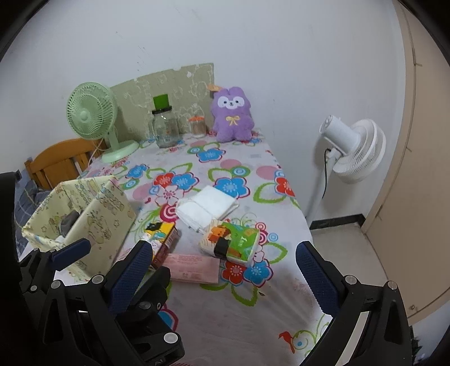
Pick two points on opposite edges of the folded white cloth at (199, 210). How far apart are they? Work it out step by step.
Actual size ≈ 8.7 cm
Edge pixels: (184, 223), (223, 192)
Size in the image = √((223 − 184)² + (223 − 192)²) = 50 px
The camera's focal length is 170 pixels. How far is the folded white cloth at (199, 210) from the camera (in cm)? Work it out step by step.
Distance = focal length × actual size / size in the image = 170 × 8.7 / 50 = 29.6 cm
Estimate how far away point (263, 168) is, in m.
0.407
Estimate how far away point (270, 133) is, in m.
0.686
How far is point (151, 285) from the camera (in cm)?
9.6
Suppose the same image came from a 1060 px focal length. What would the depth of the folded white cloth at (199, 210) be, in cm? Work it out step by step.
Distance = focal length × actual size / size in the image = 1060 × 8.7 / 50 = 184.4 cm
